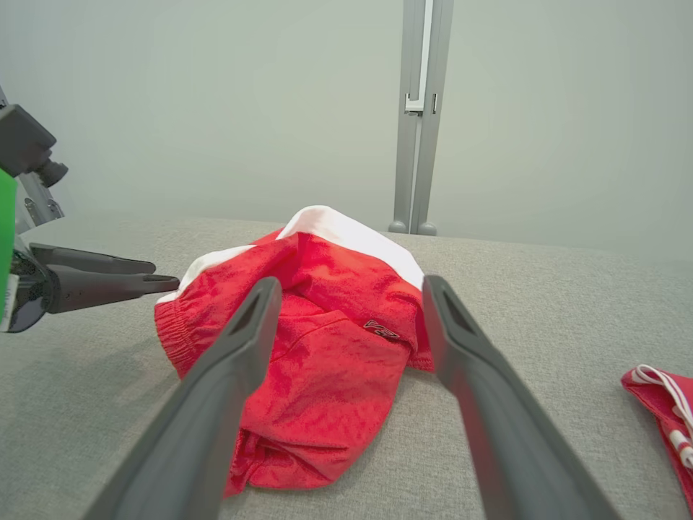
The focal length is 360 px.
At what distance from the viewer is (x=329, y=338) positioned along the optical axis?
0.23m

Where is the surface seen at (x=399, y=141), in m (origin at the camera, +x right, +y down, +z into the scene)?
(0.106, -0.238, 0.714)

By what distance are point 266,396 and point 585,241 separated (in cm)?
76.3

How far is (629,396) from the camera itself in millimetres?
273

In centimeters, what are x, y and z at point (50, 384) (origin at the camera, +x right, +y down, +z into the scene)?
(-25.2, 10.6, 29.0)

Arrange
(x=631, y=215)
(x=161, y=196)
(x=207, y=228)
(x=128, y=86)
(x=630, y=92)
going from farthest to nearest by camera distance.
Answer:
(x=161, y=196) > (x=128, y=86) > (x=631, y=215) > (x=630, y=92) > (x=207, y=228)

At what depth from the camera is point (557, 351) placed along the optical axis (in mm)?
310

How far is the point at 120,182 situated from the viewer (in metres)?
0.91

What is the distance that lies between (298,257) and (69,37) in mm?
867

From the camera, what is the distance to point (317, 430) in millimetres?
220

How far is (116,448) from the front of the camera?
9.70 inches

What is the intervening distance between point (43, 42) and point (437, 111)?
86.7 cm

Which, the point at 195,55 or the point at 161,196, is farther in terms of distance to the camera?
the point at 161,196

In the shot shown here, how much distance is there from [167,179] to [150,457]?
0.95m

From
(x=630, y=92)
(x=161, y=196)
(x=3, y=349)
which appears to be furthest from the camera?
(x=161, y=196)

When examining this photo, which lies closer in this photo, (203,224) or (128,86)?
(203,224)

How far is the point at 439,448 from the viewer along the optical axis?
0.24 meters

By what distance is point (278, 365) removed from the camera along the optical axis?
22.7 centimetres

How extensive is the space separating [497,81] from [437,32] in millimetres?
135

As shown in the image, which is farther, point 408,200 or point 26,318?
point 408,200

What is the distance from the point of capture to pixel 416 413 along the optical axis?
0.26 metres

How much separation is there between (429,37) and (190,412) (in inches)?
27.87

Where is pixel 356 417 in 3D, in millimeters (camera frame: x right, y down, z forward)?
(7, 103, 234)
